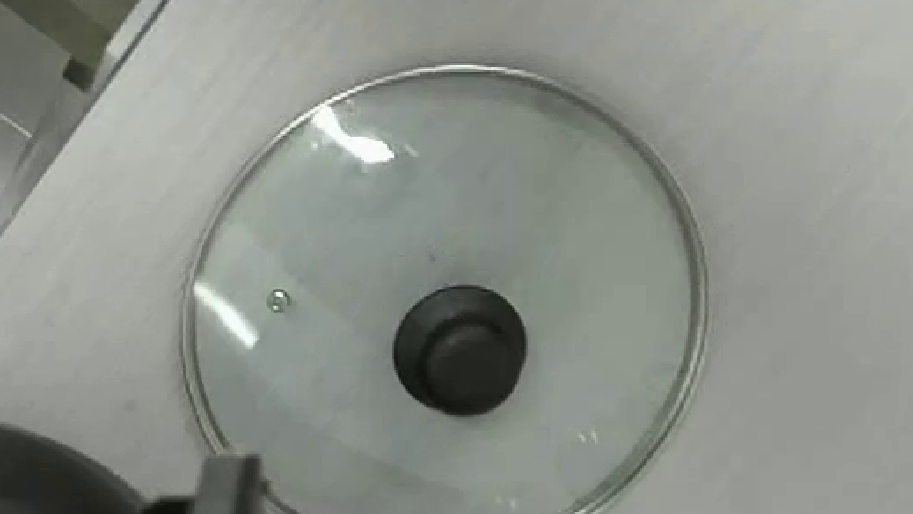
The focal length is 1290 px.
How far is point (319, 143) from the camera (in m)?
0.568
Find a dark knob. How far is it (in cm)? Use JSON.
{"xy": [461, 335], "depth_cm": 55.0}
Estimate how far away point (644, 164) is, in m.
0.587
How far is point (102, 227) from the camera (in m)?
0.573
